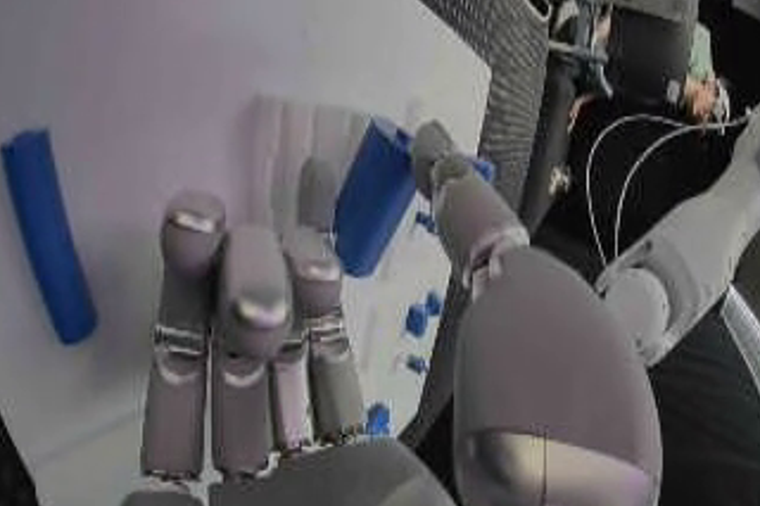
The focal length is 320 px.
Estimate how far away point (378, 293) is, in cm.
23.9
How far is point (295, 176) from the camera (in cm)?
14.5
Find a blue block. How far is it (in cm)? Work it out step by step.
Pixel: (376, 195)
Opposite edges: (343, 187), (404, 214)
Size in the image = √((404 − 343)² + (214 − 187)²) = 67 px
Actual size ≈ 3.1 cm
Depth = focal length × actual size ÷ size in the image = 320 × 3.1 ÷ 67 = 14.8 cm
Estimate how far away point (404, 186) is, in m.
0.147
